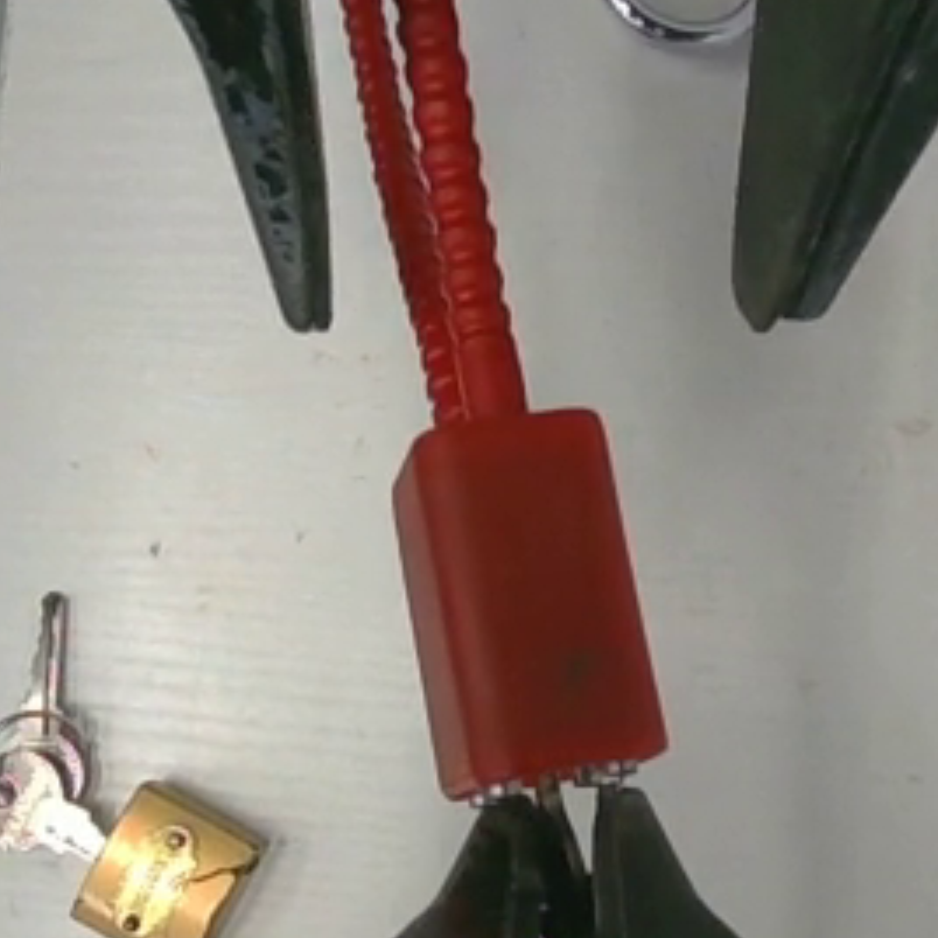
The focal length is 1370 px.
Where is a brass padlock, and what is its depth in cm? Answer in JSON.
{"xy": [166, 883], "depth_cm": 25.9}
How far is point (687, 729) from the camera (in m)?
0.269
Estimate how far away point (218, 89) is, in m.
0.113
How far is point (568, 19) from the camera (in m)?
0.273
